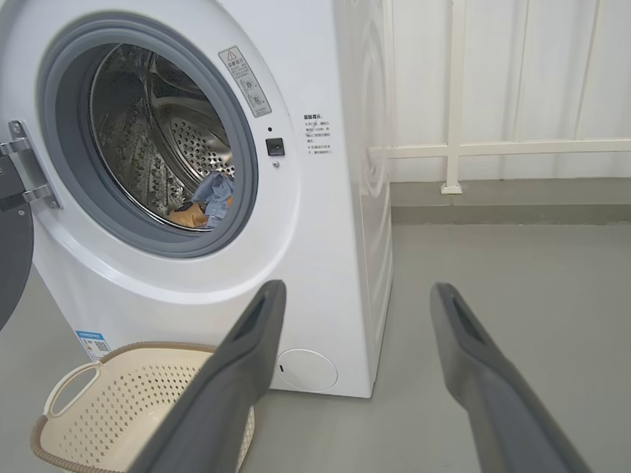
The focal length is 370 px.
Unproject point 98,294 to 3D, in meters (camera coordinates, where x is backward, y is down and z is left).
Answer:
(-0.644, 0.098, 0.364)

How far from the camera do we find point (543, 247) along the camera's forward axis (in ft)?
3.095

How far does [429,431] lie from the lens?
1.784 feet

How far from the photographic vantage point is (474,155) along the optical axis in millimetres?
1052

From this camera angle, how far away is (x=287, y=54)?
1.244 ft

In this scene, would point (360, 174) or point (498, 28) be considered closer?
point (360, 174)

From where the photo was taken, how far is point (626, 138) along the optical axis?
97.3 centimetres

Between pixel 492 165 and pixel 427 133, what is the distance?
0.253m

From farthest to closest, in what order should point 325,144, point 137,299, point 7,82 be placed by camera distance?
point 137,299, point 7,82, point 325,144

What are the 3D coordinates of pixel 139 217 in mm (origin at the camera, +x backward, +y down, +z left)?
(-625, -32, 288)

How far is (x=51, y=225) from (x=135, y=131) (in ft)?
0.806

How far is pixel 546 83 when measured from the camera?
38.47 inches

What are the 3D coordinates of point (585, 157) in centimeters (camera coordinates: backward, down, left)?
(-106.4, -24.6, -84.2)

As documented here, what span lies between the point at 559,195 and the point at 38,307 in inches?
59.38

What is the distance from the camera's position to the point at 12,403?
74.4cm

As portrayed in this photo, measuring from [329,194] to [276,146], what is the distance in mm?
88

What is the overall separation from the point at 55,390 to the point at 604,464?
30.54 inches

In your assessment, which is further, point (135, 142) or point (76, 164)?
point (135, 142)

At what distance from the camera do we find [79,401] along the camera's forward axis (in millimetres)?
587

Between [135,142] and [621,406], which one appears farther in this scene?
[135,142]

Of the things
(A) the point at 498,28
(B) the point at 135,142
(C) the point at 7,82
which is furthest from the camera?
(A) the point at 498,28

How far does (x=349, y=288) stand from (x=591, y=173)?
1.047 metres

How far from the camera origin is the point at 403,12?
944 millimetres
